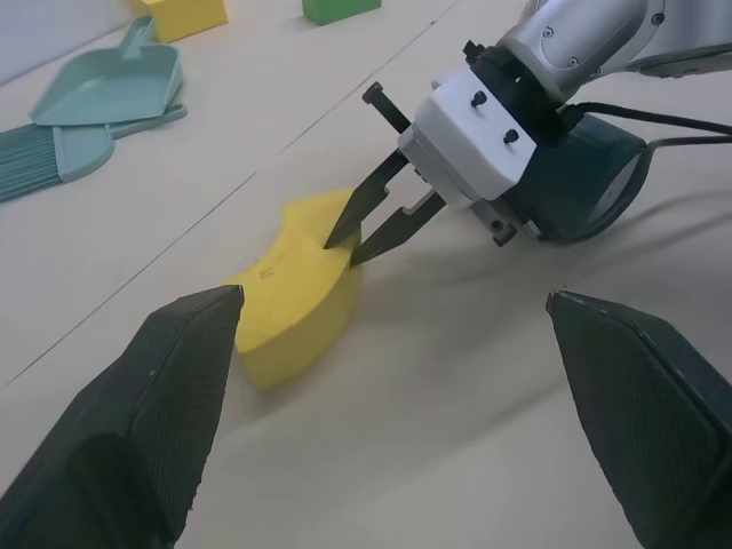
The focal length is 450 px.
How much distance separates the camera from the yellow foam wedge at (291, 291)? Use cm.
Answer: 25.1
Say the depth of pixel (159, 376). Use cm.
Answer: 6.4
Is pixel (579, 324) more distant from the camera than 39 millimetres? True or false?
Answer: true
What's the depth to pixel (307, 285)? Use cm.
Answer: 25.2
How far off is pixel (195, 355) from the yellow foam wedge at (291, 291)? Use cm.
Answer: 17.7
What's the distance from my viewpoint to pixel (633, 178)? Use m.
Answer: 0.276
